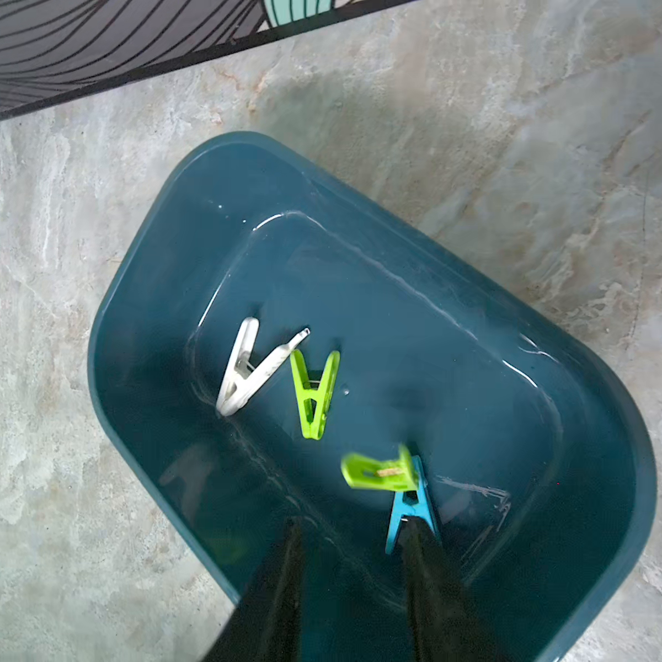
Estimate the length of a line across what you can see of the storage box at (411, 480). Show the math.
Physical size: about 25.4 cm
Opposite edges: (116, 273), (599, 612)
Size in the image = sqrt((599 - 116)^2 + (612 - 273)^2) = 590 px
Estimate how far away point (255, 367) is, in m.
0.23
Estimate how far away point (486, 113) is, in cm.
20.0
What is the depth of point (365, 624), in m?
0.18
